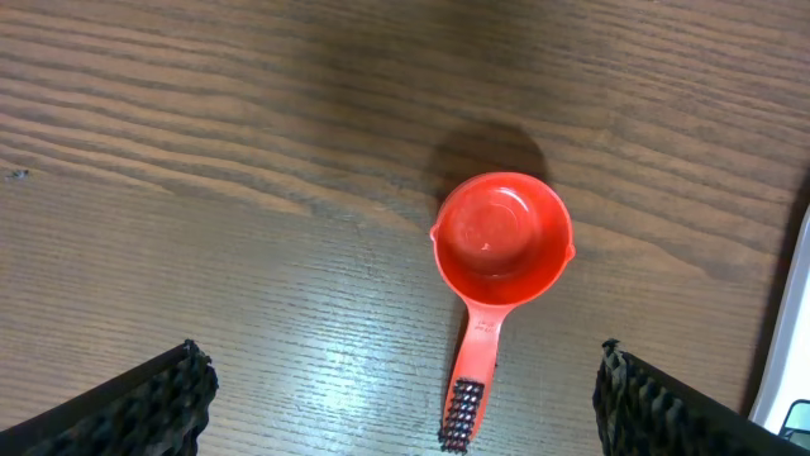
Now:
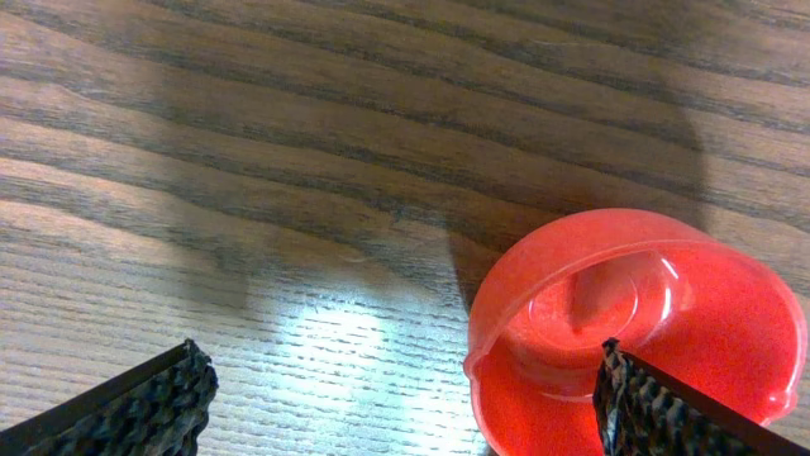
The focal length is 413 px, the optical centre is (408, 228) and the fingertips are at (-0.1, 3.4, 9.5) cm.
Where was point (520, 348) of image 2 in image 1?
[459, 249]
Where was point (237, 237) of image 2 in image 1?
[323, 197]
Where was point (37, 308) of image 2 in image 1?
[219, 235]
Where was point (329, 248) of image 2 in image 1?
[367, 203]
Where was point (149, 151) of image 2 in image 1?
[286, 155]
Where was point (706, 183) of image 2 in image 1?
[548, 171]
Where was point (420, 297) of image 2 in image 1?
[412, 229]
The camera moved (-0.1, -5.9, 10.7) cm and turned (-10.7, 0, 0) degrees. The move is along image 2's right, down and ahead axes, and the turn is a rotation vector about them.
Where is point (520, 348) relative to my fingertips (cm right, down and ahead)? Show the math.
Match in image 1: (459, 249)
Lens distortion: small
With the camera's turn undone = (459, 249) rotated by (10.7, 0, 0) degrees = (459, 172)
Shift in y = 172 - 348 = -176 px
Pixels from centre = 172 - 228 = -56 px
Depth = (focal length · move down - pixels from centre · move ahead) / shift = (413 · (-5.9) - (-56) · 10.7) / (-176) = (-2436.7 - (-599.2)) / (-176) = -1837.5 / (-176) = 10.4 cm
Right of the camera = (x - centre x) · depth / focal length = (520 - 408) · 10.4 / 413 = 2.8 cm
Down from the camera = (y - centre y) · depth / focal length = (348 - 228) · 10.4 / 413 = 3.0 cm
From the fingertips = (right, down, depth) - fingertips = (2.8, 3.0, 10.4) - (-0.1, 3.4, 9.5) = (2.9, -0.4, 0.9) cm
Would the fingertips close on that exact spot? maybe
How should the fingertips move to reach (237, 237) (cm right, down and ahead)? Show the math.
Match in image 1: (323, 197)
Lens distortion: small
With the camera's turn undone = (323, 197) rotated by (10.7, 0, 0) degrees = (320, 117)
Shift in y = 117 - 237 = -120 px
Pixels from centre = 117 - 228 = -111 px
Depth = (focal length · move down - pixels from centre · move ahead) / shift = (413 · (-5.9) - (-111) · 10.7) / (-120) = (-2436.7 - (-1187.7)) / (-120) = -1249 / (-120) = 10.4 cm
Right of the camera = (x - centre x) · depth / focal length = (237 - 408) · 10.4 / 413 = -4.3 cm
Down from the camera = (y - centre y) · depth / focal length = (237 - 228) · 10.4 / 413 = 0.2 cm
From the fingertips = (right, down, depth) - fingertips = (-4.3, 0.2, 10.4) - (-0.1, 3.4, 9.5) = (-4.2, -3.2, 0.9) cm
Would the fingertips close on that exact spot? no
